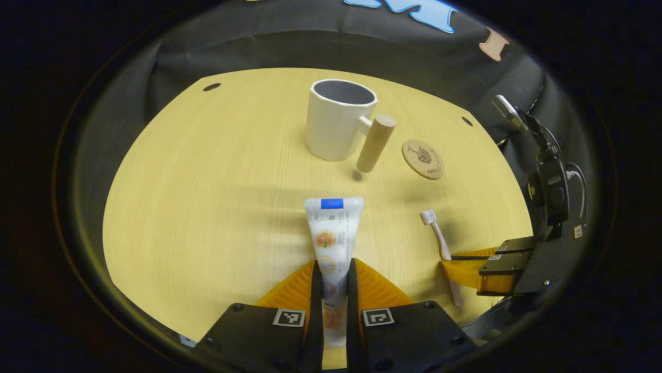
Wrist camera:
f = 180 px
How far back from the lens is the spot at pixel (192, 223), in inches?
Looking through the camera, the spot at pixel (192, 223) is about 6.1 in away.
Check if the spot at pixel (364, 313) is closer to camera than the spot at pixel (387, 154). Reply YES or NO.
YES
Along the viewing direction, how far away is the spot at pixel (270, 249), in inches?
In camera coordinates, the spot at pixel (270, 249) has a depth of 6.4 in.
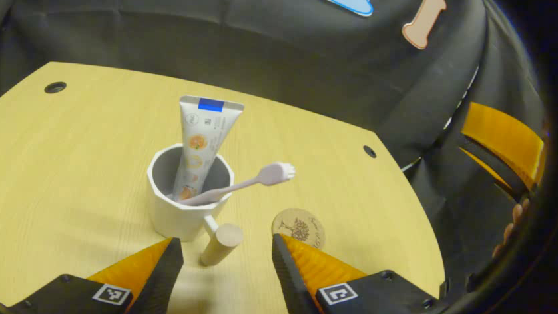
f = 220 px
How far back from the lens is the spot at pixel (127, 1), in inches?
Looking through the camera, the spot at pixel (127, 1) is about 11.1 in away.
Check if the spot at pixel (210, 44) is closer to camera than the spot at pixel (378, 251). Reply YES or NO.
NO
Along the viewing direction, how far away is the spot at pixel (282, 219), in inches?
In camera coordinates, the spot at pixel (282, 219) has a depth of 12.5 in.
